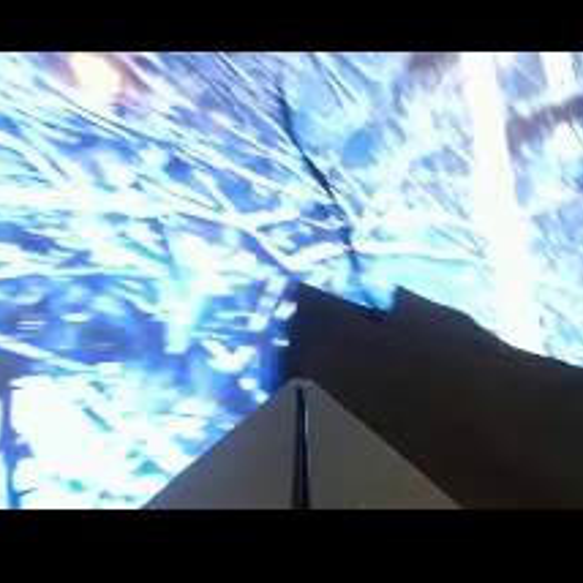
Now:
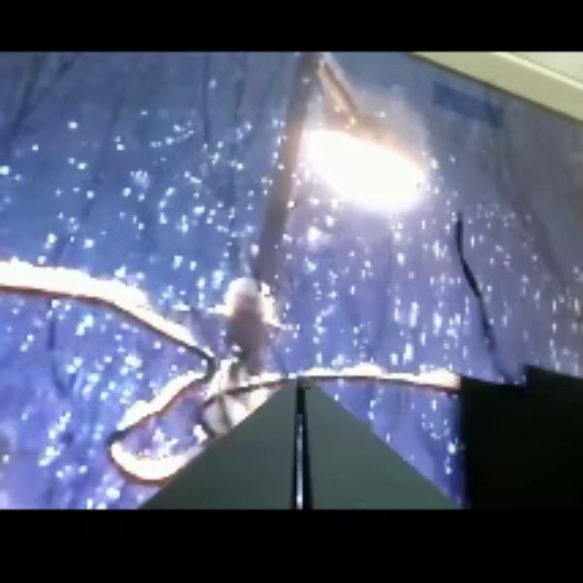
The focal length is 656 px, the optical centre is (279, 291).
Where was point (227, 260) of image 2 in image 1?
out of view
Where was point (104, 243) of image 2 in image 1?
out of view
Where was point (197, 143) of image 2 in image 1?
out of view
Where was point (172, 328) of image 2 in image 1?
out of view
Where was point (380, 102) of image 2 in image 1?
out of view
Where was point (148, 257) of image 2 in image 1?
out of view
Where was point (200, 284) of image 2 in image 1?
out of view
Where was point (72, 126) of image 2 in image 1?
out of view
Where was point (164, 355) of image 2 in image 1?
out of view
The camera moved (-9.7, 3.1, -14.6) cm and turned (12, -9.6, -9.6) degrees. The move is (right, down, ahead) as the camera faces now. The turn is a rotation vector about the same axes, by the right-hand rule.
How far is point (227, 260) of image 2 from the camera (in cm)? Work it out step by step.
In image 1: out of view, so can't triangulate
Depth by eye ≈ 59.0 cm
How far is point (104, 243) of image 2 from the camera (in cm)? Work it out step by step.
In image 1: out of view, so can't triangulate
Depth by eye ≈ 55.6 cm
